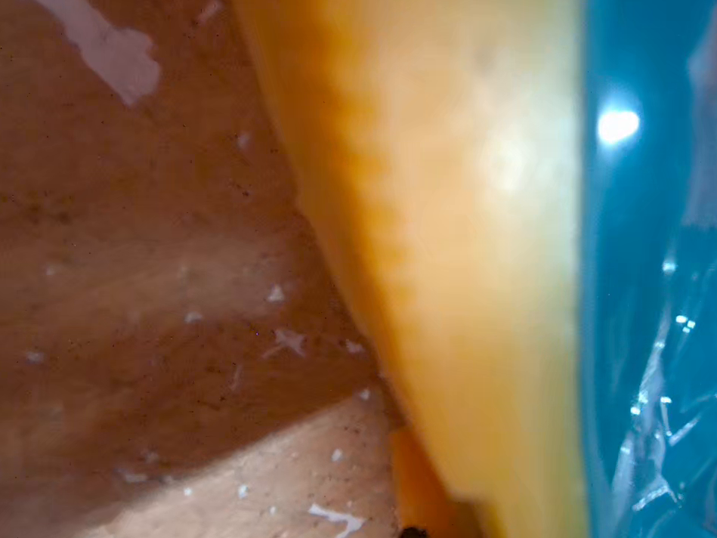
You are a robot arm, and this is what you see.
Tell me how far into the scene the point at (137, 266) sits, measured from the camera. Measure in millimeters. 101
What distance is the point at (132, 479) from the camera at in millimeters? 112
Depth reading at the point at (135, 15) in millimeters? 91
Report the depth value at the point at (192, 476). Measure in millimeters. 115
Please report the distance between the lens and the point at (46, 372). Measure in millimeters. 102
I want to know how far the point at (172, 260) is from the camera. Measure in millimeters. 103
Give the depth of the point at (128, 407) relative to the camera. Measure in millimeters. 108
